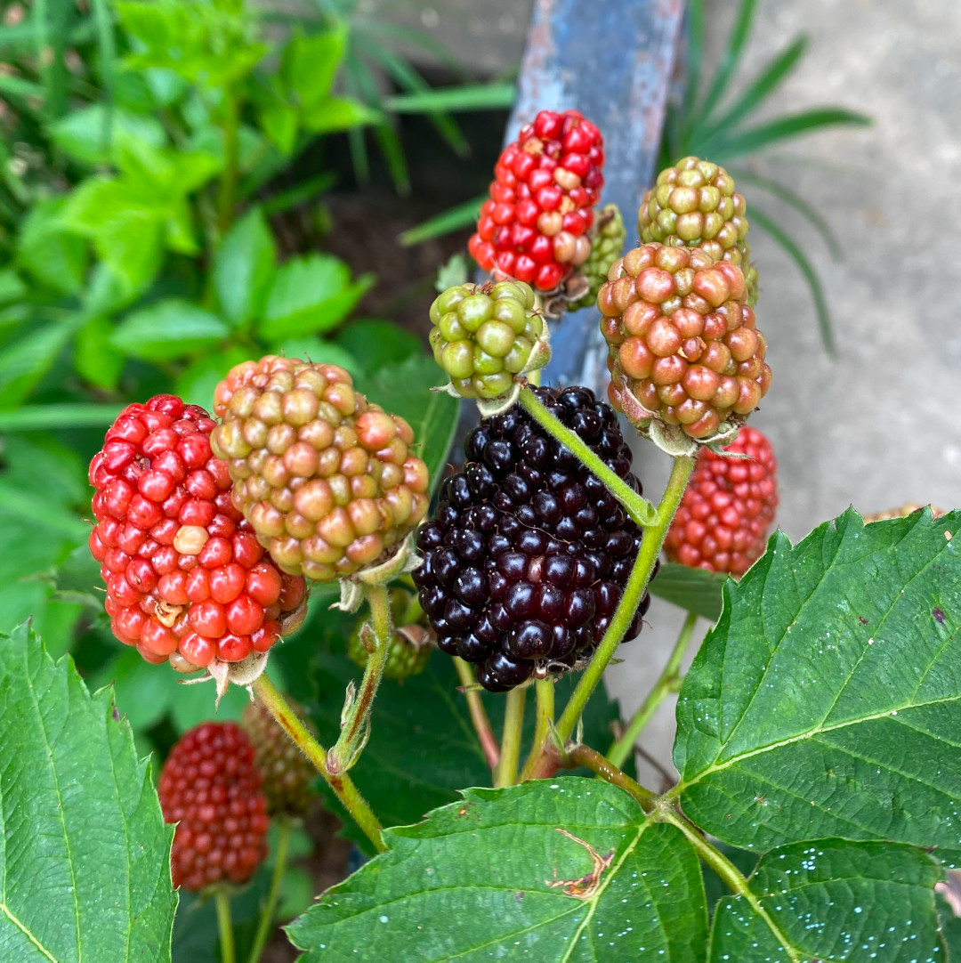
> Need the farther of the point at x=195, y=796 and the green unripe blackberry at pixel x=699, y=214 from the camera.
The point at x=195, y=796.
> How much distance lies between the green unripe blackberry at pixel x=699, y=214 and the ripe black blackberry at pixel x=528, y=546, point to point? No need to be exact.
3 cm.
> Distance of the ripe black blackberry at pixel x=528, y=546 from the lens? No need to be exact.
11 cm.
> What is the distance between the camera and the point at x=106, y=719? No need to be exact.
12 cm.
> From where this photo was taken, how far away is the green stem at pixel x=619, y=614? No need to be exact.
11 cm.
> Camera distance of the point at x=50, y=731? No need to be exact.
12 cm.
